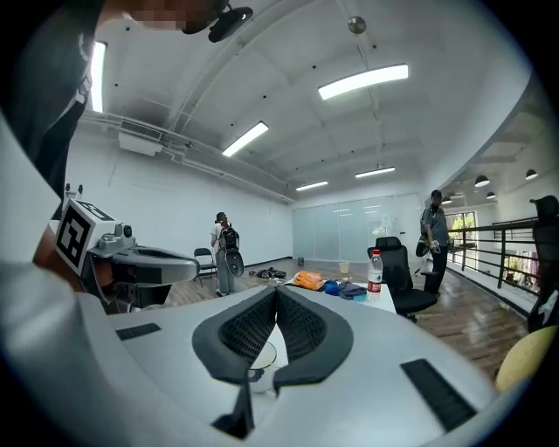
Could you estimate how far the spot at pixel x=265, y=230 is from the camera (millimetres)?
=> 5133
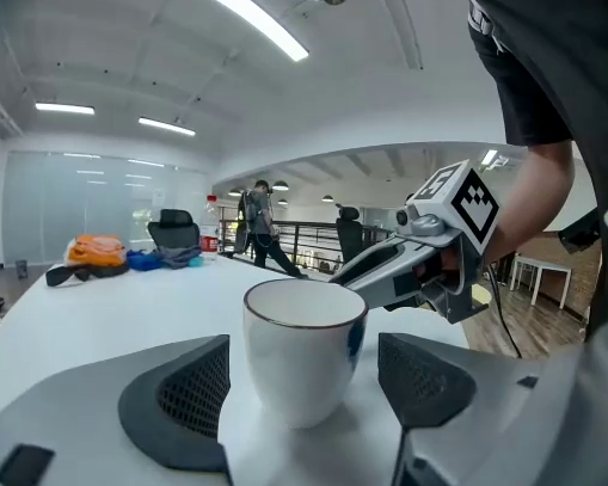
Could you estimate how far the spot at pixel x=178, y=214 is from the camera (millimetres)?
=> 1540
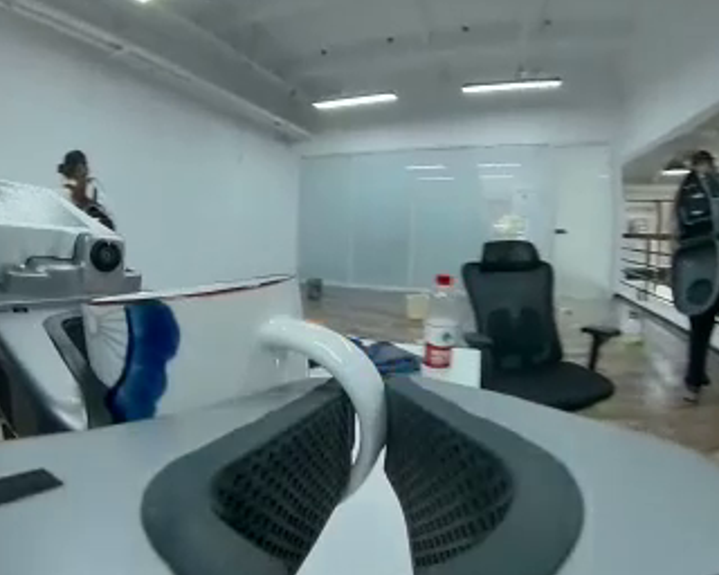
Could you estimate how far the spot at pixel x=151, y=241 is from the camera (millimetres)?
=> 3769
